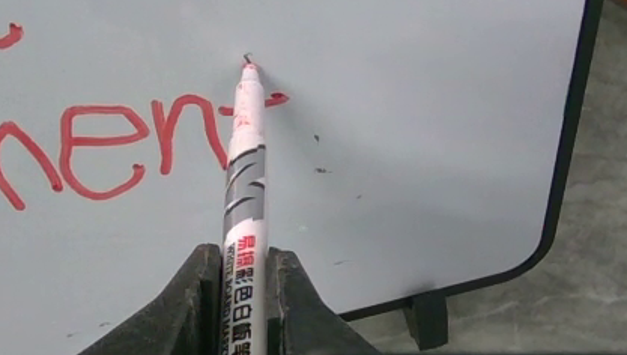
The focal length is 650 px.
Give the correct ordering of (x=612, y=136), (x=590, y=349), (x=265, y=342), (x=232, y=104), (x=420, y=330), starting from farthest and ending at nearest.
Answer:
1. (x=612, y=136)
2. (x=590, y=349)
3. (x=420, y=330)
4. (x=232, y=104)
5. (x=265, y=342)

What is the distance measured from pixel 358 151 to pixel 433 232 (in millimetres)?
51

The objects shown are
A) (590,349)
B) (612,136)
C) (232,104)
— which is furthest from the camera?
(612,136)

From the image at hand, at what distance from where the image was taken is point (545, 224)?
253mm

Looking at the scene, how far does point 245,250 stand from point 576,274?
219 mm

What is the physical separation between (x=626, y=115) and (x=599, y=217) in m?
0.056

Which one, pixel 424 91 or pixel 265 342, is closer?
pixel 265 342

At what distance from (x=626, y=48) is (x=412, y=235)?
0.594ft

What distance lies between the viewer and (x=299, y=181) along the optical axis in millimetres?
213

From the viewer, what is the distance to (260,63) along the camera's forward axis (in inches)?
7.21

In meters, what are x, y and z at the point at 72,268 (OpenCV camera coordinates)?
(-0.082, 0.031, 0.218)

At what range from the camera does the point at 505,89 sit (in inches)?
8.13

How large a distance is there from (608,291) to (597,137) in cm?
7.5

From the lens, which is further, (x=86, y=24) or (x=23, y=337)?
(x=23, y=337)

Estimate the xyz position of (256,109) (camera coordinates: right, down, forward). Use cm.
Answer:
(-1.5, -1.8, 17.0)

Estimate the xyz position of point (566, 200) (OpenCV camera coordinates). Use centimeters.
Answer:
(11.9, 1.1, 31.6)

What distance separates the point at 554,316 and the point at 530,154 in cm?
10.9

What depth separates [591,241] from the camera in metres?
0.311

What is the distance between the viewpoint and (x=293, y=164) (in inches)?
8.19

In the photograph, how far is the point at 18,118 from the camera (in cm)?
17.9

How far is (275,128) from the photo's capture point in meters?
0.198

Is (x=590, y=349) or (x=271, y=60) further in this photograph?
(x=590, y=349)

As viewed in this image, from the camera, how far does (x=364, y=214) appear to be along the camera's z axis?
8.96 inches
